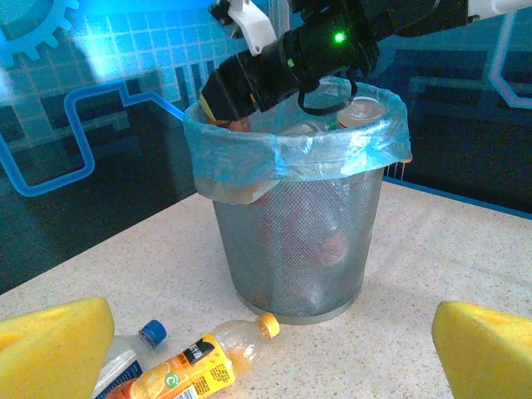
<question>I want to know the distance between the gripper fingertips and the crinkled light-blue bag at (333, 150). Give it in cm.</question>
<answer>21.9</answer>
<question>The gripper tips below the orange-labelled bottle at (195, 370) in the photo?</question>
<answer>no</answer>
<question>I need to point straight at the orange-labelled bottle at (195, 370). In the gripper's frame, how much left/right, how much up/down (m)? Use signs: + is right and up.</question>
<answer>[-0.080, -0.250]</answer>
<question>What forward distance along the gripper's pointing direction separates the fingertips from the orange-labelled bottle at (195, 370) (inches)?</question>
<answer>6.2</answer>
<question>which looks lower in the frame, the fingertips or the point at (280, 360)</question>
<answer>the point at (280, 360)</answer>
